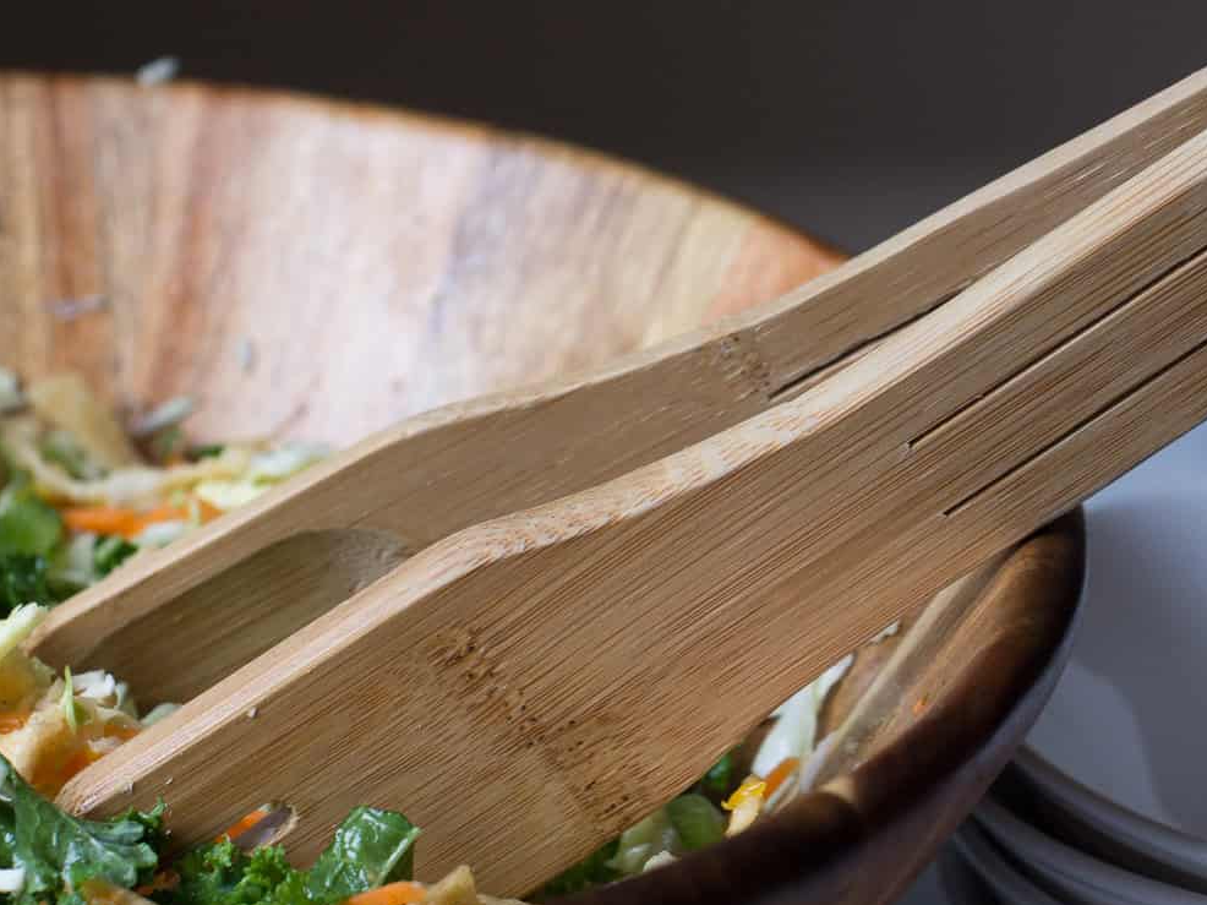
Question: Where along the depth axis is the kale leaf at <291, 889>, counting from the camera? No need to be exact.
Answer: 473 millimeters

